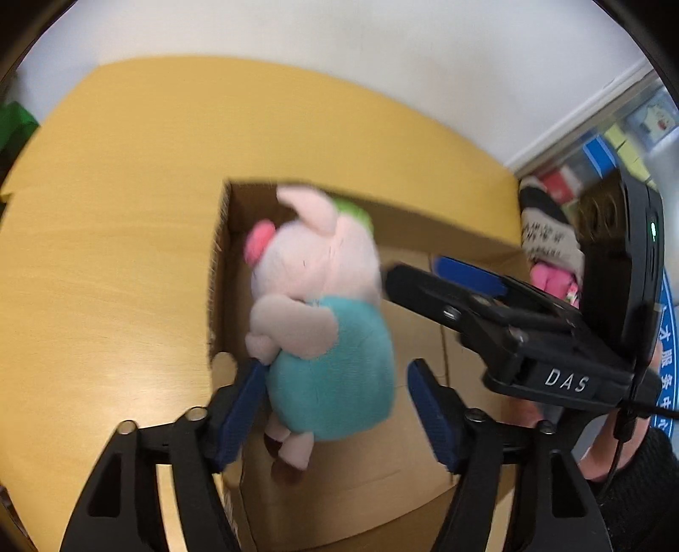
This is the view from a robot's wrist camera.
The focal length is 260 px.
Q: From the camera's point of view, how much farther is the point at (x=507, y=194) than the point at (x=416, y=102)?
a: 67 mm
b: 44 mm
c: 100 mm
A: c: 100 mm
Q: What's the depth of the point at (x=133, y=259) in this frame?
a: 204 mm
b: 356 mm
A: a: 204 mm
Q: What's the camera depth reading for the point at (x=187, y=151)?
a: 263 mm
b: 462 mm
c: 85 mm
d: 150 mm
A: a: 263 mm
Q: Which is nearest the camera out of the point at (x=175, y=241) and the point at (x=548, y=267)?
a: the point at (x=548, y=267)
b: the point at (x=175, y=241)
A: b: the point at (x=175, y=241)
Q: How far apart are the point at (x=507, y=194) and the point at (x=255, y=84) in real space, point to point?
a: 758 mm
b: 429 mm
A: a: 758 mm
Q: Give the depth of the point at (x=255, y=84) relative to the camera.
a: 729 mm
b: 1489 mm
c: 357 mm
A: c: 357 mm
Q: Kindly provide the distance between the point at (x=187, y=151) and the point at (x=133, y=259).
a: 161 mm
b: 94 mm
A: a: 161 mm
